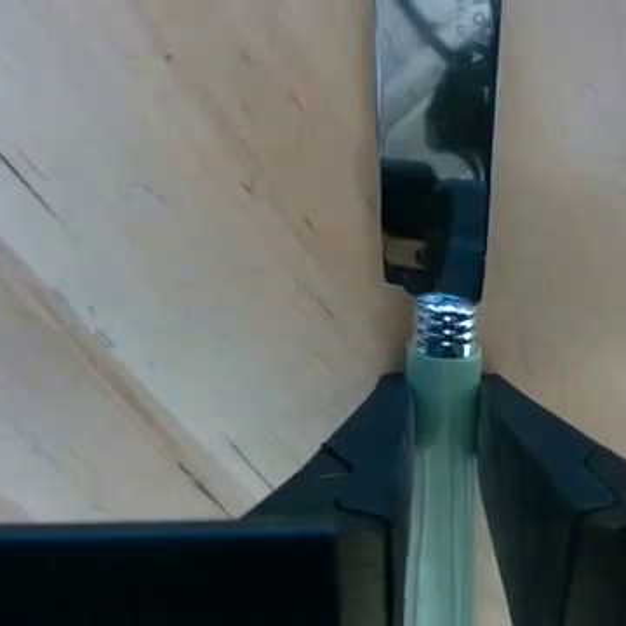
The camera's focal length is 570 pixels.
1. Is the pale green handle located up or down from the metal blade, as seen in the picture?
down
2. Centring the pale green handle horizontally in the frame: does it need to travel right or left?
left
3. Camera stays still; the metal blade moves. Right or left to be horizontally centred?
left
